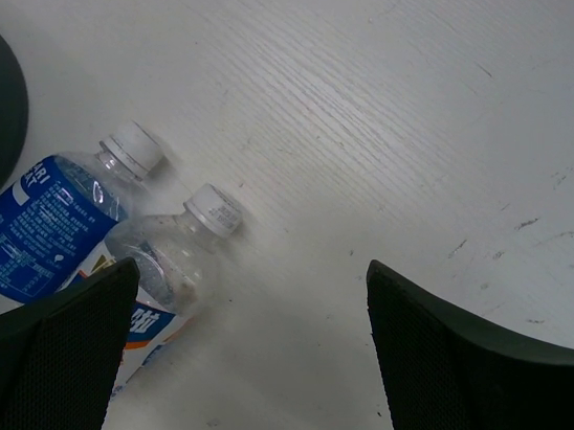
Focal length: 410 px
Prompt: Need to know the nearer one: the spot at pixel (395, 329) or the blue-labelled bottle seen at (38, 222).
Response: spot at pixel (395, 329)

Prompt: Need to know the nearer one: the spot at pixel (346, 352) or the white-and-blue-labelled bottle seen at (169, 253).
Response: white-and-blue-labelled bottle seen at (169, 253)

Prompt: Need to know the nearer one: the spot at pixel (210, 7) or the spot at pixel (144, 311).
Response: spot at pixel (144, 311)

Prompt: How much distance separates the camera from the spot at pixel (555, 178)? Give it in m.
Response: 0.254

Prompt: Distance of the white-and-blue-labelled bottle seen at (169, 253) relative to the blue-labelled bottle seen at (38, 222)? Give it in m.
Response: 0.070

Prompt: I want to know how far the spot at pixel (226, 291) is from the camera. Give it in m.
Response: 0.262

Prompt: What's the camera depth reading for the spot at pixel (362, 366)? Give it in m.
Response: 0.258

